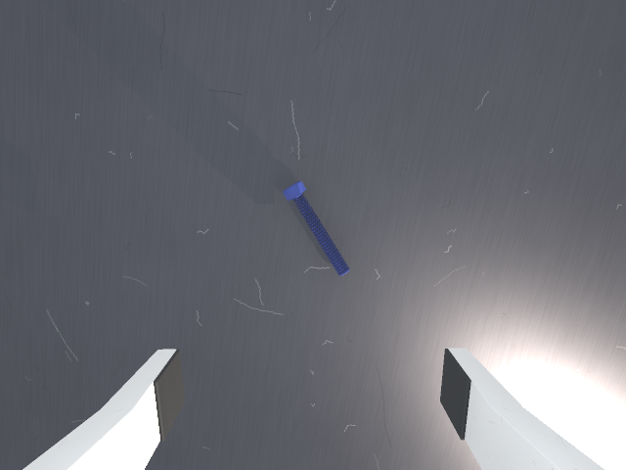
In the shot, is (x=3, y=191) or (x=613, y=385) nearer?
(x=3, y=191)

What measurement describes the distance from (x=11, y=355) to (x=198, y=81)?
0.503 ft

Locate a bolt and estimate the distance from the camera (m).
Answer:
(316, 226), 0.137 m

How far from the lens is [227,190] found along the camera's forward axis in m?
0.14

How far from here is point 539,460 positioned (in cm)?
6.6

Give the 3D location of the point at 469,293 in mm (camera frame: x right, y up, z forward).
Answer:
(74, -27, 152)

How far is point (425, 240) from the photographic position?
146 mm

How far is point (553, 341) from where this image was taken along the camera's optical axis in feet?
0.52

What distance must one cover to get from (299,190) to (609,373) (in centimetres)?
17.9

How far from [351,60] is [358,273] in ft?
0.30

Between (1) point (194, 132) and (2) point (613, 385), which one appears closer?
(1) point (194, 132)

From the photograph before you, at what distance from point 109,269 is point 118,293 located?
0.45 inches

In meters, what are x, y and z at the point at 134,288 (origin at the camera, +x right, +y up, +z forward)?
(-0.081, -0.024, 0.147)

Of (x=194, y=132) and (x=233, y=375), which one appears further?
(x=233, y=375)

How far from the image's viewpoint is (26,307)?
0.15 metres

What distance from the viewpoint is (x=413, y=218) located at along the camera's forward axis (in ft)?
0.47

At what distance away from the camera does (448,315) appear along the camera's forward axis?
154 millimetres

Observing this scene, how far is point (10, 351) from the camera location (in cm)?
15.1
